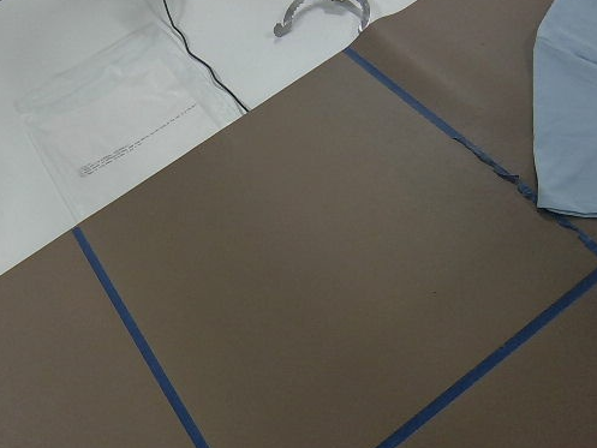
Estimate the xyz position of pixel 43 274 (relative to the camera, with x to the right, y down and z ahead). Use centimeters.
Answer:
(-28.6, 5.7, 61.8)

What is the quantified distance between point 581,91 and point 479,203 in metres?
0.18

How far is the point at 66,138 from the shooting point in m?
0.87

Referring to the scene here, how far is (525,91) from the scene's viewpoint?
645 mm

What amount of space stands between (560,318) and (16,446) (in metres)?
0.52

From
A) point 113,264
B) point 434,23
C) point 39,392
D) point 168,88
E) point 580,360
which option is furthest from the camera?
point 168,88

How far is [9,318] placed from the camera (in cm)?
59.5

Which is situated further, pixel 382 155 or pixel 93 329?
pixel 382 155

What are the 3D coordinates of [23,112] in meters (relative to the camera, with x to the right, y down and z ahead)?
(-0.455, -0.185, 0.919)

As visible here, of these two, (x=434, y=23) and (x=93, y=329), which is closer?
(x=93, y=329)

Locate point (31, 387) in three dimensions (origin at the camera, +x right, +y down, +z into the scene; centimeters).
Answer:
(-26.9, 16.5, 55.0)

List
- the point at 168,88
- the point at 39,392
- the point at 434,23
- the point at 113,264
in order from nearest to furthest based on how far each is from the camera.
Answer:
the point at 39,392
the point at 113,264
the point at 434,23
the point at 168,88

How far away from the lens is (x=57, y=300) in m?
0.60

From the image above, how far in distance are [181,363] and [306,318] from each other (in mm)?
130

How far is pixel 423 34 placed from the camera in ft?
2.35

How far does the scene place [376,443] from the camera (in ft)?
1.56

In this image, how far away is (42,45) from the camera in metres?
1.00

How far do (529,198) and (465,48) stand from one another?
0.22 m

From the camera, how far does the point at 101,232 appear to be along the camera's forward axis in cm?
63.5

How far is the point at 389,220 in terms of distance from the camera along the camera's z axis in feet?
1.92

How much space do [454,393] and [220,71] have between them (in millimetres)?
618

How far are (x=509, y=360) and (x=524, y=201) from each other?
0.17m

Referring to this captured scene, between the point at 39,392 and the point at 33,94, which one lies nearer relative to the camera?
the point at 39,392
